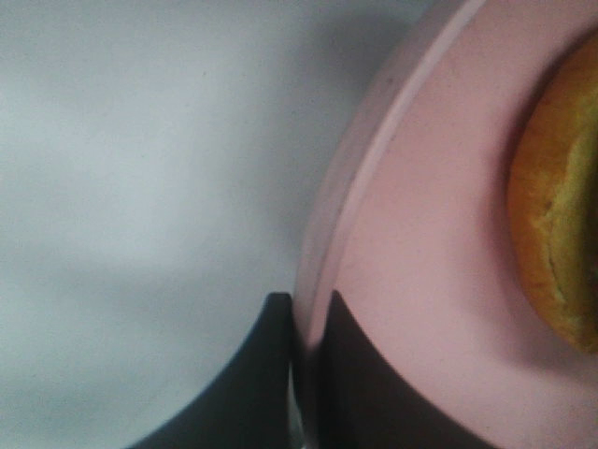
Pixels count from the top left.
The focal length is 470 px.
| camera-to-pink plate located at (420, 235) distance | 5.1 in |
| camera-to-spot at pixel (43, 30) distance | 5.9 in |
| camera-to-spot at pixel (96, 155) distance | 6.6 in |
| camera-to-spot at pixel (240, 26) distance | 7.1 in |
| camera-to-spot at pixel (41, 231) distance | 6.5 in |
| camera-to-spot at pixel (97, 93) distance | 6.4 in |
| the spot at pixel (370, 271) distance from lens | 4.9 in |
